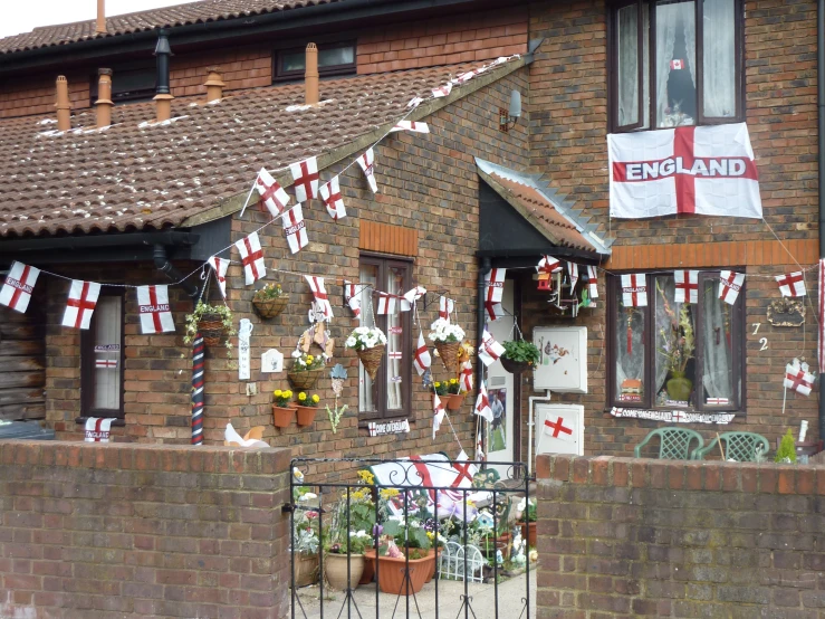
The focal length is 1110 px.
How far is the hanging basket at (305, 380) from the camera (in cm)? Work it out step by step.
Edge pixels: (287, 374), (323, 372)
Physical span ≈ 30.0 cm
Span in pixels = √((323 - 287)² + (374 - 372)²) = 36 px
Distance from the camera = focal length · physical span / span in pixels = 1110 · 30.0 / 36 = 925.0 cm
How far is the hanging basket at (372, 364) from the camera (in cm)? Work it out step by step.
Edge pixels: (372, 347), (372, 380)
Physical span ≈ 28.6 cm
Span in pixels = 380 - 347 = 33 px
Distance from the camera = focal length · physical span / span in pixels = 1110 · 28.6 / 33 = 962.0 cm
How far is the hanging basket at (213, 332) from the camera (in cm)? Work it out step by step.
Edge pixels: (211, 314), (211, 347)
Physical span ≈ 24.4 cm
Span in pixels = 347 - 314 = 33 px
Distance from the camera = focal length · physical span / span in pixels = 1110 · 24.4 / 33 = 820.7 cm
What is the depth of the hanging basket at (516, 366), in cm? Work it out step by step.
Edge pixels: (500, 361), (531, 368)
Physical span ≈ 34.5 cm
Span in pixels = √((531 - 500)² + (368 - 361)²) = 32 px
Distance from the camera = focal length · physical span / span in pixels = 1110 · 34.5 / 32 = 1196.7 cm
